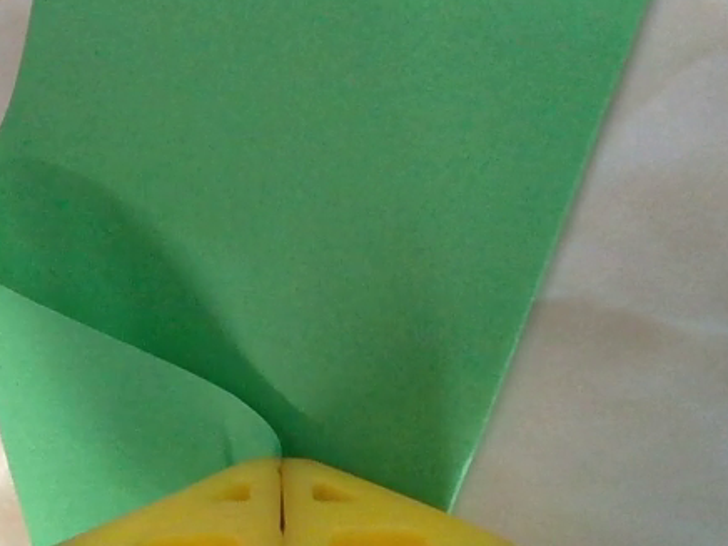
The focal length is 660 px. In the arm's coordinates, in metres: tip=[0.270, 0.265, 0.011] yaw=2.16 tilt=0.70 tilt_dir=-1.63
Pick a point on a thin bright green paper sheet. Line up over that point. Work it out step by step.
Thin bright green paper sheet: pixel (254, 222)
Going straight down, the gripper lands at: (288, 488)
Gap right in the image ≈ -0.005 m
Gap up in the image ≈ 0.039 m
Image right, in the arm's axes = (cos(yaw), sin(yaw)) = (cos(2.16), sin(2.16)) = (-0.556, 0.831)
Image up, in the arm's axes = (-sin(yaw), cos(yaw)) = (-0.831, -0.556)
Move = gap right × image right + gap up × image up = -0.005 × (-0.556, 0.831) + 0.039 × (-0.831, -0.556) = (-0.030, -0.026) m
Target = tip + move = (0.270, 0.265) + (-0.030, -0.026) = (0.240, 0.239) m
Distance to move = √((-0.030)² + (-0.026)²) = 0.040 m
Lined up already (within 0.02 m)? 0.040 ≥ 0.02, so no
